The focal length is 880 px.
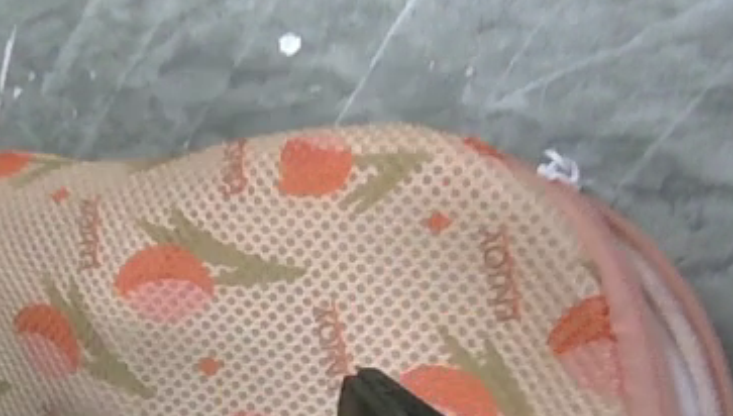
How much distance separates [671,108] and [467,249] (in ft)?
0.202

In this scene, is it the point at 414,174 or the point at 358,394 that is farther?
the point at 414,174

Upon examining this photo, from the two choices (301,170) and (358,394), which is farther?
(301,170)

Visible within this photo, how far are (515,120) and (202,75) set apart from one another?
3.88 inches

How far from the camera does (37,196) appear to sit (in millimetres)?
254

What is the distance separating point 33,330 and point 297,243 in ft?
0.293

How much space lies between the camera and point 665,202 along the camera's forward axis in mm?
223

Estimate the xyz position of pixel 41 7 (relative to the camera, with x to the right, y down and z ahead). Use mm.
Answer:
(-118, -73, 308)

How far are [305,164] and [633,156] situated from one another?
7.8 cm

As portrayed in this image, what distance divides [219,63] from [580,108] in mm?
108

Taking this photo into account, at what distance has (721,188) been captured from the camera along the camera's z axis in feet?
0.719

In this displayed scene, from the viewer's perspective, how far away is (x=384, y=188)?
21.5 cm

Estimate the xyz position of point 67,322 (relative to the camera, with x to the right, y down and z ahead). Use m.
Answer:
(-0.086, 0.033, 0.241)

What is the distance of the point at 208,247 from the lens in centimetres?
22.6

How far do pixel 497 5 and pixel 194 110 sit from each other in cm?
9.5

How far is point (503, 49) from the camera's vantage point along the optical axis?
0.794ft

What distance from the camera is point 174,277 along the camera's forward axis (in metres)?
0.229

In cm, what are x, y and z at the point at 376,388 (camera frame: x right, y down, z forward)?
(0.1, 2.6, 12.8)

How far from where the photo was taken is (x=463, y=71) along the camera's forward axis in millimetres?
245

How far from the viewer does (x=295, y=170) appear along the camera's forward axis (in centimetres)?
22.3
